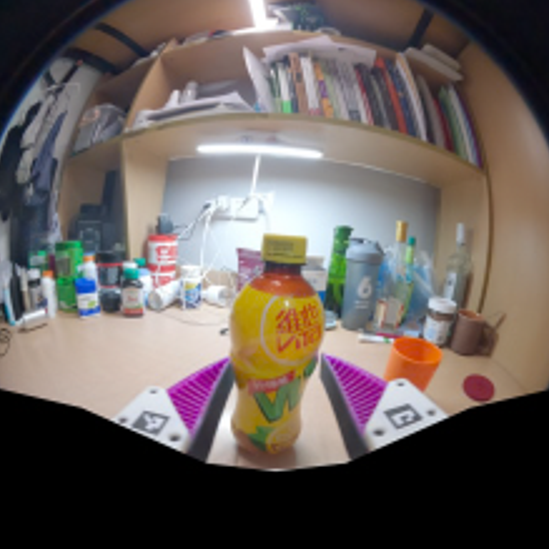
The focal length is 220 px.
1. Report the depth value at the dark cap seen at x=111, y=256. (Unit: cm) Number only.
48.6
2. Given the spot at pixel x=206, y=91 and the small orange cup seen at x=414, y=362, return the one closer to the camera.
small orange cup seen at x=414, y=362
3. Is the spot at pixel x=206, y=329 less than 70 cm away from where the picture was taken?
yes
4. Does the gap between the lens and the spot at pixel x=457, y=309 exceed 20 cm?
yes
